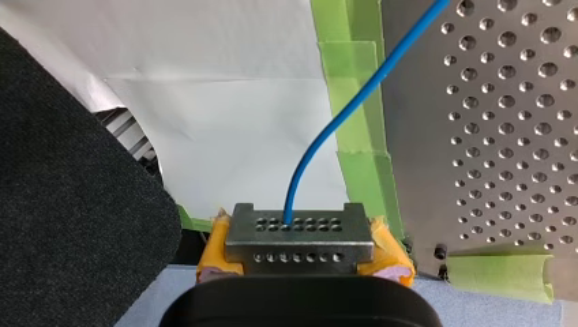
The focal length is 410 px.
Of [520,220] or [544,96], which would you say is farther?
[520,220]

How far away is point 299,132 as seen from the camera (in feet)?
1.107

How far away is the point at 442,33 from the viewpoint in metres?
0.235

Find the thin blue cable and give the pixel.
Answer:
(319, 142)

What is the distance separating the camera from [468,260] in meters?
0.353

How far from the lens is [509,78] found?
0.778 ft

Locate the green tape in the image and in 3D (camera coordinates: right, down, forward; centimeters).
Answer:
[351, 75], at (4.1, -6.7, 27.8)

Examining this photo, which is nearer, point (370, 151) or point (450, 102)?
point (450, 102)

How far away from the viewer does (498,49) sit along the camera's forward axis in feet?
0.749

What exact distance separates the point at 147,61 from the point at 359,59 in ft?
0.705

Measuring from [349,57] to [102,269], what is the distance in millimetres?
354

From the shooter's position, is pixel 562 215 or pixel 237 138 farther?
pixel 237 138

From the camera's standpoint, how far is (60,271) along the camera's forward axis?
0.418m

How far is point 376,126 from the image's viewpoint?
298 mm

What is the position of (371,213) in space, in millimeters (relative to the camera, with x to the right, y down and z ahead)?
(72, 34, 367)

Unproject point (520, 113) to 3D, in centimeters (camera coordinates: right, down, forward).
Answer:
(13.9, -3.7, 24.9)

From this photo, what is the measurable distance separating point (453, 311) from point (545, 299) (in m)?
0.093

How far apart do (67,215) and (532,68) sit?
0.430 meters

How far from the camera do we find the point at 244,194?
1.436ft
